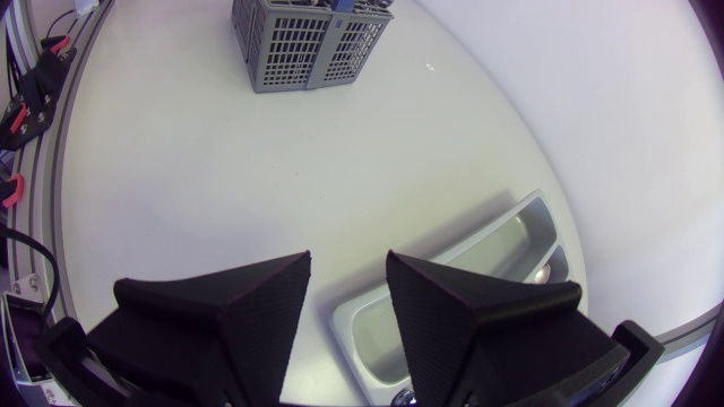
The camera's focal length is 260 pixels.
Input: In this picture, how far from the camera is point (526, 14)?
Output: 16.9 inches
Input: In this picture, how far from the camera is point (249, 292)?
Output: 2.6 inches
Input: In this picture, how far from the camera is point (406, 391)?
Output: 6.9 inches
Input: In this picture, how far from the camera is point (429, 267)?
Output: 3.6 inches
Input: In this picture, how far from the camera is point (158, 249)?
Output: 6.7 inches
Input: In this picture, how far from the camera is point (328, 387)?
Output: 6.8 inches
